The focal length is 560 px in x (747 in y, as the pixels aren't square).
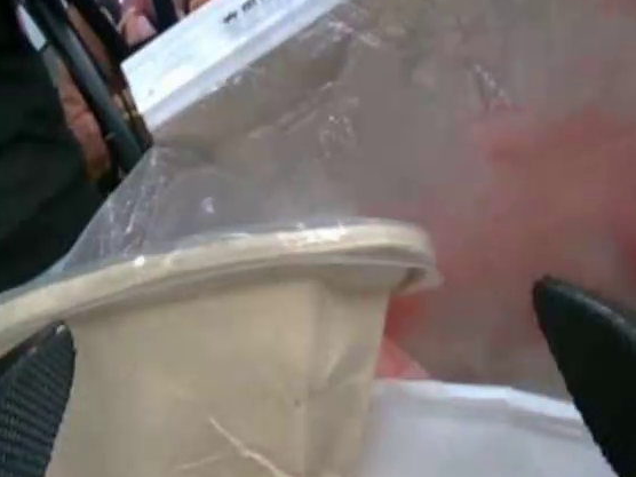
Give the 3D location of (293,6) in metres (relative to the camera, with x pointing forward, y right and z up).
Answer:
(0.294, -0.014, 0.092)

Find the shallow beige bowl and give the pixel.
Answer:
(198, 421)

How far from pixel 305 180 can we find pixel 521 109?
114 mm

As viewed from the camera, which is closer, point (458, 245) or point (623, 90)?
point (623, 90)

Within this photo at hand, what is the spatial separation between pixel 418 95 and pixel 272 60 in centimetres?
7.8

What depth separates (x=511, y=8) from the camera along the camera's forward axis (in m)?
0.262

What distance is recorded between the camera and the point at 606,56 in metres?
0.251

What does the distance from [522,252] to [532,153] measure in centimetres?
4.8

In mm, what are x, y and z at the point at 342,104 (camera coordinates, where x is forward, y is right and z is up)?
(300, 12, 54)

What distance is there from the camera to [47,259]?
64.4cm

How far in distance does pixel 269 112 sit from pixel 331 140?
1.42 inches

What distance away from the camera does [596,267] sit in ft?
1.031

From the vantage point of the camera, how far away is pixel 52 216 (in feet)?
2.124

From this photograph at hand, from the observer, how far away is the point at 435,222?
0.330 metres

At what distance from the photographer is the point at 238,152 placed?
12.27 inches

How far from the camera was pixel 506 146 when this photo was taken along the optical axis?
29.9cm
